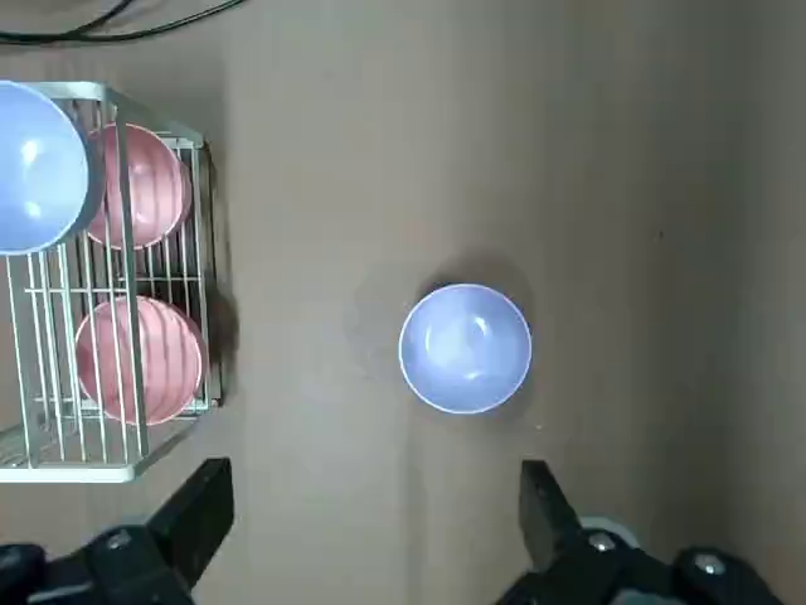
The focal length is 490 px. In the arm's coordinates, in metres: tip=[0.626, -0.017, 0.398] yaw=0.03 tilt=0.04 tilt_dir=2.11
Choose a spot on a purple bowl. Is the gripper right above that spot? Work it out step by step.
Purple bowl: at (464, 349)
Going straight down, the gripper lands at: (409, 326)
Offset right in the picture ≈ 0.060 m
Offset up in the picture ≈ -0.030 m
Picture right, in the arm's axes = (cos(yaw), sin(yaw)) = (cos(0.03), sin(0.03)) = (1.000, 0.030)
Picture up, in the arm's axes = (-sin(yaw), cos(yaw)) = (-0.030, 1.000)
Move = offset right × picture right + offset up × picture up = 0.060 × (1.000, 0.030) + (-0.030) × (-0.030, 1.000) = (0.061, -0.028) m
Goal = tip + move = (0.626, -0.017) + (0.061, -0.028) = (0.687, -0.045) m
Distance to move = √(0.061² + (-0.028)²) = 0.067 m
Lined up (within 0.02 m)? 0.067 ≥ 0.02, so no
